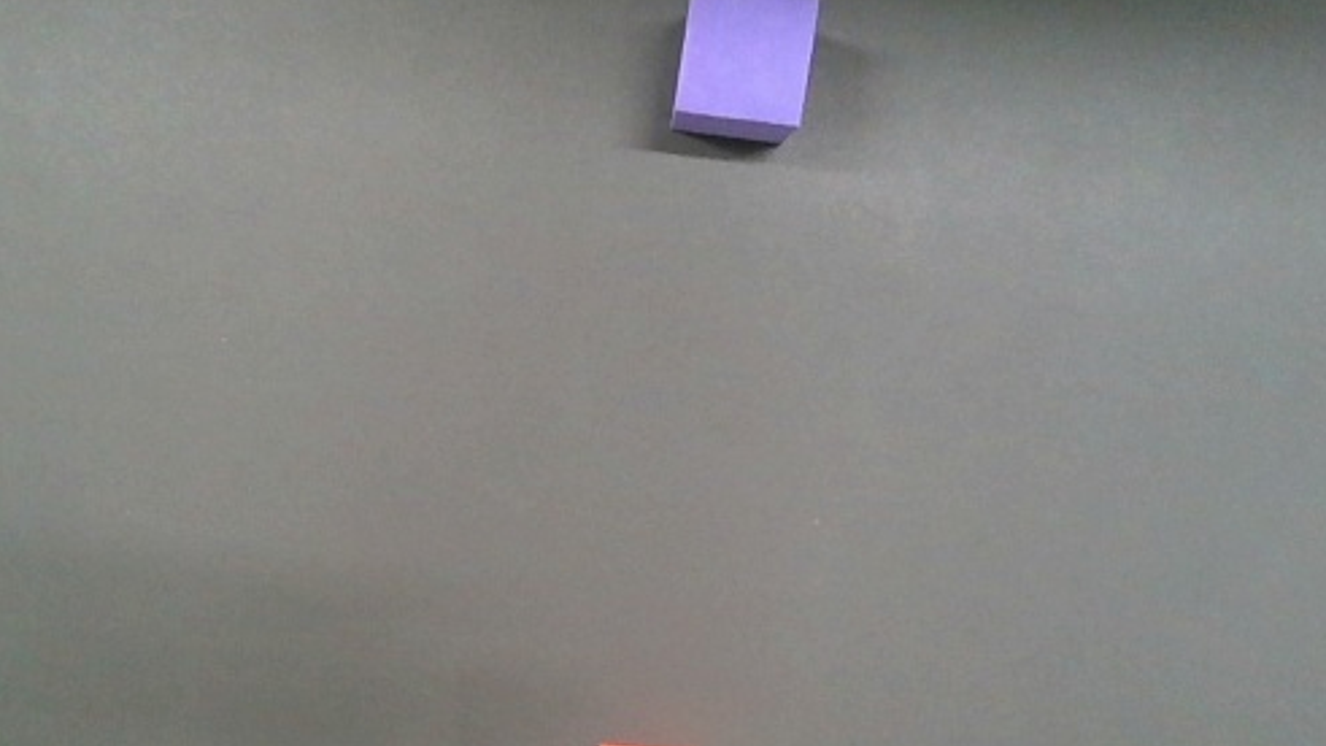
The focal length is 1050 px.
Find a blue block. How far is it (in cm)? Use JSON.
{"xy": [749, 39], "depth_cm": 50.1}
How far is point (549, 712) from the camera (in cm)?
62.7
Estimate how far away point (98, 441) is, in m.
0.618
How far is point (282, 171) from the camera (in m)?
0.583
